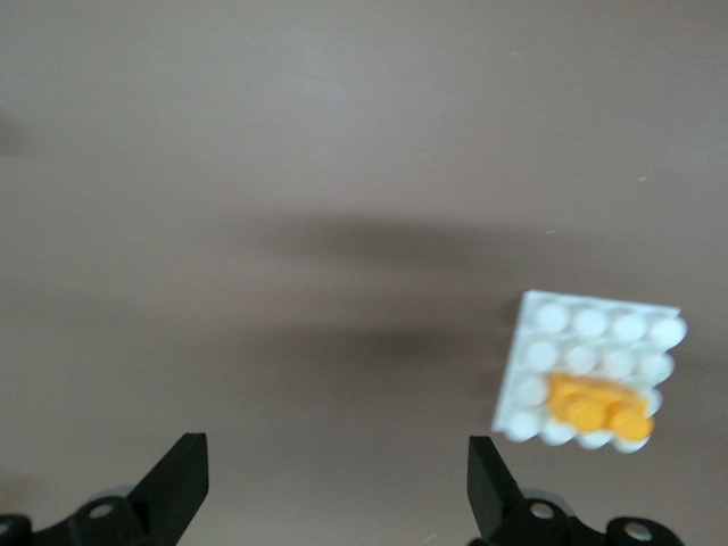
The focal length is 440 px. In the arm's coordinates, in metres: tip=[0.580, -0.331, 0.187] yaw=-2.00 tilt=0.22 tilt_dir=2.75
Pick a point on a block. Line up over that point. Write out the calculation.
Block: pixel (589, 361)
Going straight down, the gripper lands at: (351, 282)
Offset right in the picture ~ 0.187 m
Offset up in the picture ~ -0.062 m
Picture right, in the arm's axes = (cos(yaw), sin(yaw)) = (cos(-2.00), sin(-2.00)) = (-0.416, -0.909)
Picture up, in the arm's axes = (-sin(yaw), cos(yaw)) = (0.909, -0.416)
Move = offset right * picture right + offset up * picture up = 0.187 * (-0.416, -0.909) + (-0.062) * (0.909, -0.416) = (-0.134, -0.144) m
Goal = tip + move = (0.580, -0.331) + (-0.134, -0.144) = (0.446, -0.475) m
Distance to move = sqrt((-0.134)**2 + (-0.144)**2) = 0.197 m
Lined up to begin with (within 0.02 m)? 0.197 >= 0.02, so no
